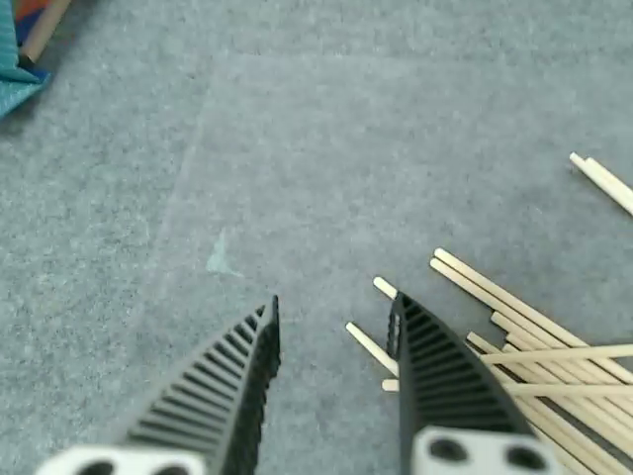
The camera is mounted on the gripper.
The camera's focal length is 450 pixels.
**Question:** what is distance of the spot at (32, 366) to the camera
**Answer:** Close to 26.0 cm.

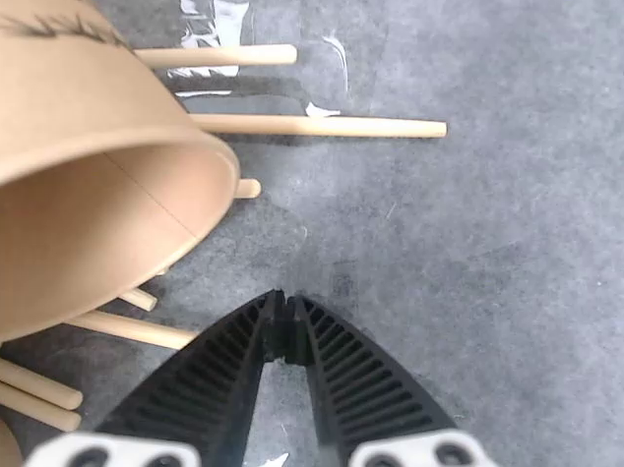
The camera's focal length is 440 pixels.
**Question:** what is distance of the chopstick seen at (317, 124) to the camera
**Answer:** Close to 13.8 cm.

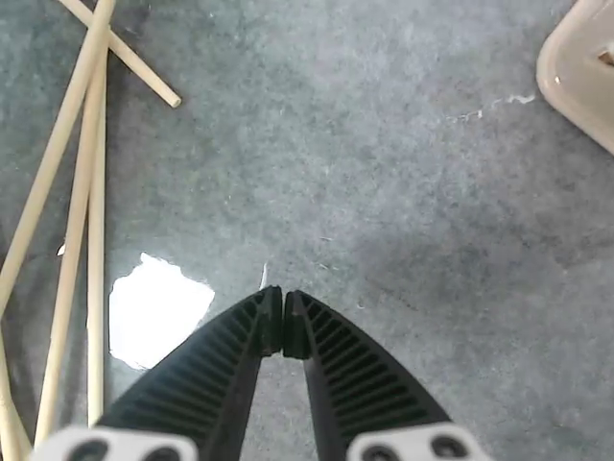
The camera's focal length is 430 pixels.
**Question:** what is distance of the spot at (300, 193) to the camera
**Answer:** Close to 17.4 cm.

